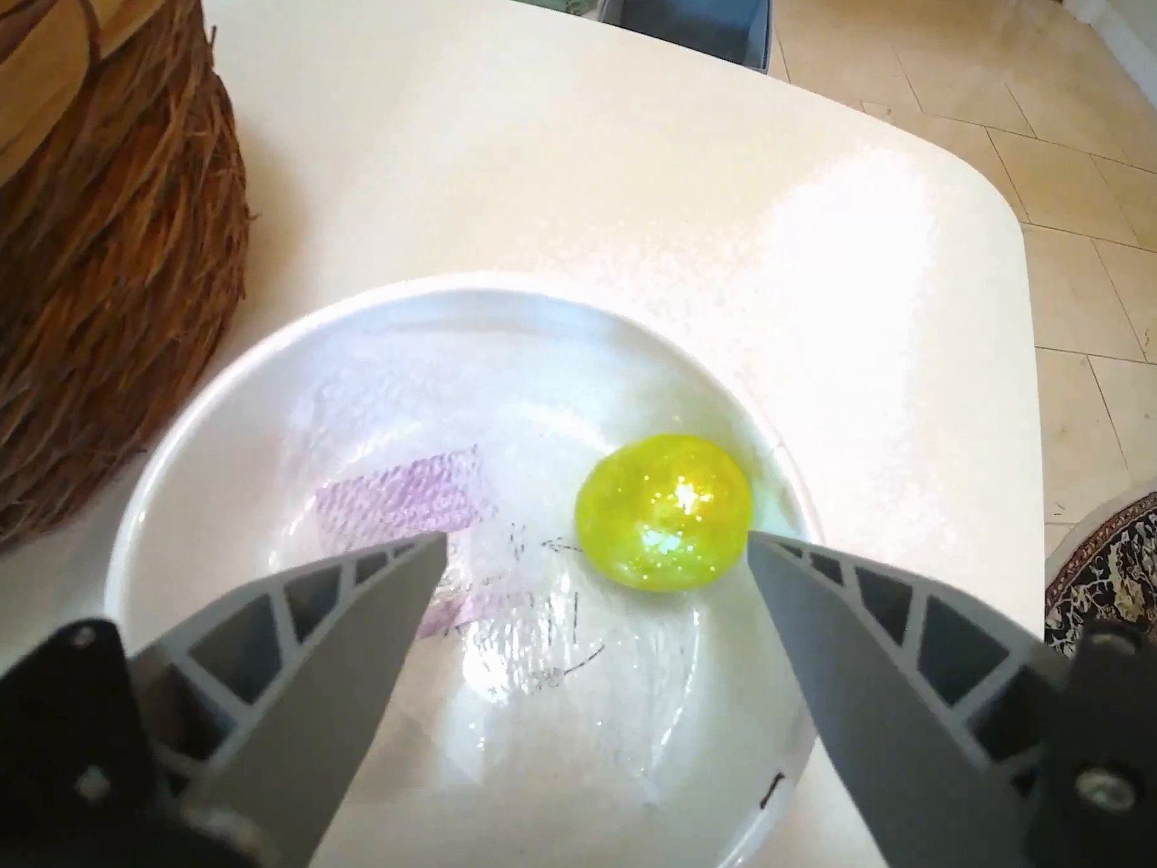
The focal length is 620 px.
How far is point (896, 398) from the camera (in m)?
0.208
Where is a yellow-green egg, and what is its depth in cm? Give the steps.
Pixel: (665, 512)
Endpoints: (575, 512), (753, 512)
Span in pixels = 753 − 575 = 178 px
True span ≈ 3.9 cm
Depth = focal length × true span ÷ span in pixels = 620 × 3.9 ÷ 178 = 13.6 cm
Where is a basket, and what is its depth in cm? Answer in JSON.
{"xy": [13, 292], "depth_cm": 10.2}
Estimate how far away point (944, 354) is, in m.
0.221
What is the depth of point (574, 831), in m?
0.119
